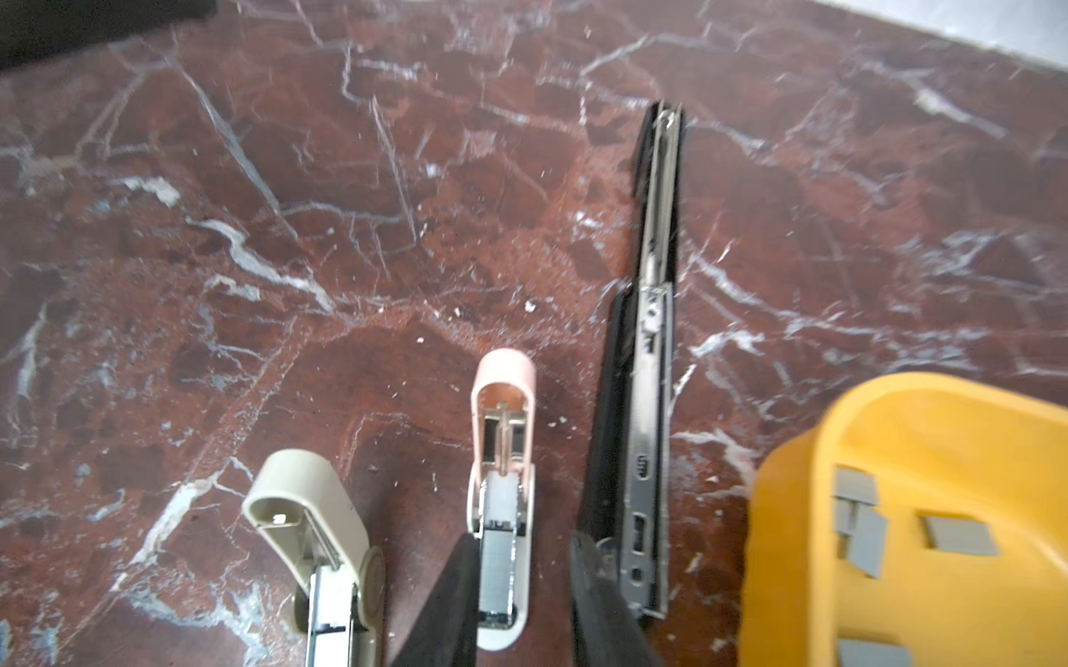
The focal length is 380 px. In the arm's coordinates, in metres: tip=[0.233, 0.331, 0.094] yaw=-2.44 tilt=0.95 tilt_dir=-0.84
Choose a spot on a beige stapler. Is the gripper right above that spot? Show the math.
Beige stapler: at (312, 519)
Going straight down, the gripper lands at: (522, 549)
Error right in the picture ≈ -0.067 m
Error up in the picture ≈ 0.009 m
Picture right, in the arm's axes = (cos(yaw), sin(yaw)) = (cos(-2.44), sin(-2.44)) = (-0.764, -0.645)
Picture up, in the arm's axes = (-sin(yaw), cos(yaw)) = (0.645, -0.764)
Move = error right × picture right + error up × picture up = -0.067 × (-0.764, -0.645) + 0.009 × (0.645, -0.764) = (0.057, 0.036) m
New position = tip + move = (0.233, 0.331) + (0.057, 0.036) = (0.290, 0.367) m
Distance to move = √(0.057² + 0.036²) = 0.067 m
Lined up (within 0.02 m)? 0.067 ≥ 0.02, so no
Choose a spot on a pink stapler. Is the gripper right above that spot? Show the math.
Pink stapler: at (502, 456)
Going straight down, the gripper lands at: (522, 549)
Error right in the picture ≈ -0.008 m
Error up in the picture ≈ 0.031 m
Picture right, in the arm's axes = (cos(yaw), sin(yaw)) = (cos(-2.44), sin(-2.44)) = (-0.764, -0.645)
Picture up, in the arm's axes = (-sin(yaw), cos(yaw)) = (0.645, -0.764)
Move = error right × picture right + error up × picture up = -0.008 × (-0.764, -0.645) + 0.031 × (0.645, -0.764) = (0.026, -0.019) m
New position = tip + move = (0.233, 0.331) + (0.026, -0.019) = (0.259, 0.312) m
Distance to move = √(0.026² + (-0.019)²) = 0.032 m
Lined up (within 0.02 m)? 0.032 ≥ 0.02, so no
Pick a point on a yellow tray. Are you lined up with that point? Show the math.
Yellow tray: at (791, 519)
Going straight down, the gripper lands at: (522, 549)
Error right in the picture ≈ 0.095 m
Error up in the picture ≈ 0.009 m
Picture right, in the arm's axes = (cos(yaw), sin(yaw)) = (cos(-2.44), sin(-2.44)) = (-0.764, -0.645)
Picture up, in the arm's axes = (-sin(yaw), cos(yaw)) = (0.645, -0.764)
Move = error right × picture right + error up × picture up = 0.095 × (-0.764, -0.645) + 0.009 × (0.645, -0.764) = (-0.067, -0.068) m
New position = tip + move = (0.233, 0.331) + (-0.067, -0.068) = (0.166, 0.263) m
Distance to move = √((-0.067)² + (-0.068)²) = 0.095 m
Lined up (within 0.02 m)? 0.095 ≥ 0.02, so no
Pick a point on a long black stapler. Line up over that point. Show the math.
Long black stapler: at (651, 347)
Going straight down, the gripper lands at: (522, 549)
Error right in the picture ≈ 0.063 m
Error up in the picture ≈ 0.080 m
Picture right, in the arm's axes = (cos(yaw), sin(yaw)) = (cos(-2.44), sin(-2.44)) = (-0.764, -0.645)
Picture up, in the arm's axes = (-sin(yaw), cos(yaw)) = (0.645, -0.764)
Move = error right × picture right + error up × picture up = 0.063 × (-0.764, -0.645) + 0.080 × (0.645, -0.764) = (0.003, -0.102) m
New position = tip + move = (0.233, 0.331) + (0.003, -0.102) = (0.236, 0.229) m
Distance to move = √(0.003² + (-0.102)²) = 0.102 m
Lined up already (within 0.02 m)? 0.102 ≥ 0.02, so no
